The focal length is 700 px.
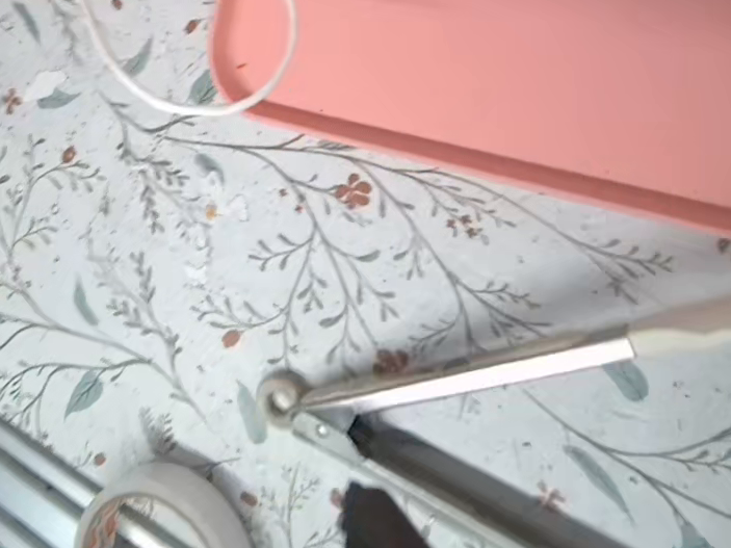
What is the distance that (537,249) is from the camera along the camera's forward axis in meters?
0.312

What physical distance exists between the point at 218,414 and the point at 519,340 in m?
0.143

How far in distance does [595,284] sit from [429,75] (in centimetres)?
9.9

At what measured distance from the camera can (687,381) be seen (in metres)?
0.307

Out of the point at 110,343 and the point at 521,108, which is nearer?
the point at 521,108

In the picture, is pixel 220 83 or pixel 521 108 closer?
pixel 521 108

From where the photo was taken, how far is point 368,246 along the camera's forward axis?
12.93 inches

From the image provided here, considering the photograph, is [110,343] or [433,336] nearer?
[433,336]

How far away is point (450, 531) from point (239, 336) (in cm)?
11.5

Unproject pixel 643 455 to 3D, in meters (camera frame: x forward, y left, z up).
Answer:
(0.314, -0.095, -0.058)

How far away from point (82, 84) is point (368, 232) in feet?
0.575

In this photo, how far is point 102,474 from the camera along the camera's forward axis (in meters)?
0.379

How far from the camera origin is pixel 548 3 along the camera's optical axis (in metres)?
0.295

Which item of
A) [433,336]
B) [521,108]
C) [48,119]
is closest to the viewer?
[521,108]

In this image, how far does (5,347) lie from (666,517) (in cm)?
32.3

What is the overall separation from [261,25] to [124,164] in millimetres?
103

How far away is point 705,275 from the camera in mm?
300

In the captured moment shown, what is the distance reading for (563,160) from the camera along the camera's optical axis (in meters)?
0.303

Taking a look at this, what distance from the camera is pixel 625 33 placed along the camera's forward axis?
0.955 ft

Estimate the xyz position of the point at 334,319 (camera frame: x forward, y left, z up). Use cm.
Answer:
(33.6, 1.7, -1.8)

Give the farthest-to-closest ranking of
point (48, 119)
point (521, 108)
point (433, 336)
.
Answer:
point (48, 119) → point (433, 336) → point (521, 108)

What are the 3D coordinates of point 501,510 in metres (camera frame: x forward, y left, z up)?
(0.329, -0.048, -0.085)

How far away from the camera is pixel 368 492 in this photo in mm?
98
